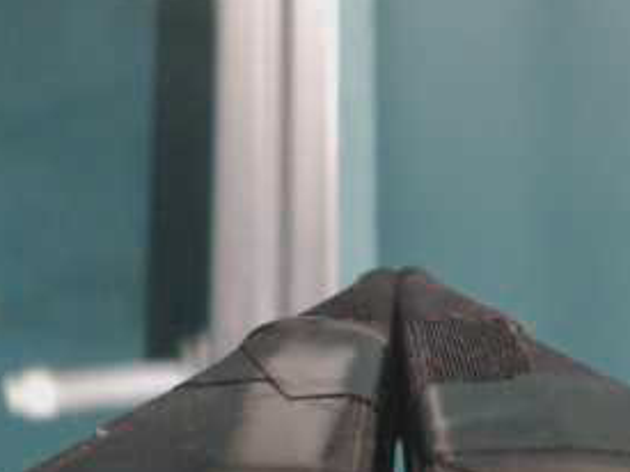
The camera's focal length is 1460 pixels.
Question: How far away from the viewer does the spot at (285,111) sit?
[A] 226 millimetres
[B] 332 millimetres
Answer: [B]

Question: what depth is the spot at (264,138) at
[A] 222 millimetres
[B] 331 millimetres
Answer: [B]

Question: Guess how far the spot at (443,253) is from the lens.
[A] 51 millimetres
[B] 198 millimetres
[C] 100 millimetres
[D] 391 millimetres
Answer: [D]

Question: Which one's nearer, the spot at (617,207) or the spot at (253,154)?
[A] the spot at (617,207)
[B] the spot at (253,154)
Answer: [B]

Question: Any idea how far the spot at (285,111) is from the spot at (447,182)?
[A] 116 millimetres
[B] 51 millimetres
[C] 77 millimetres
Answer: [C]

